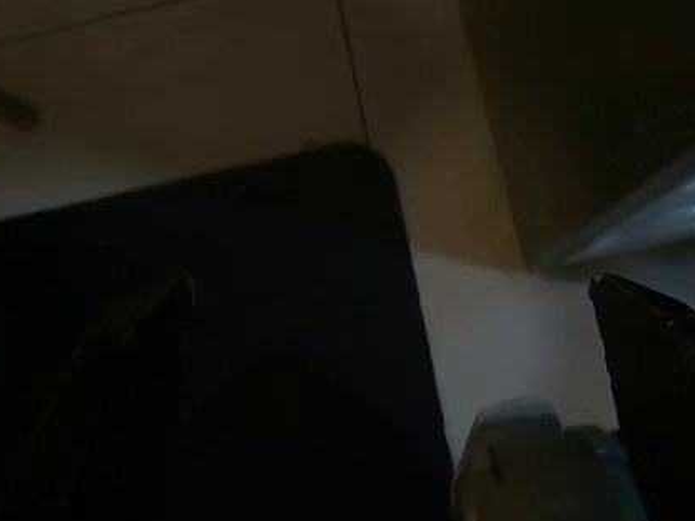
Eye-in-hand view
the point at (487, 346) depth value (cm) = 56.0
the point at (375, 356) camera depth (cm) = 56.8
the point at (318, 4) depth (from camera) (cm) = 62.1
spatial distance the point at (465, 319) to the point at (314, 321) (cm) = 12.6
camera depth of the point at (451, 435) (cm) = 55.1
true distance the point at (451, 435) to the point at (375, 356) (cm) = 8.8
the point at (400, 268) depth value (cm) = 57.8
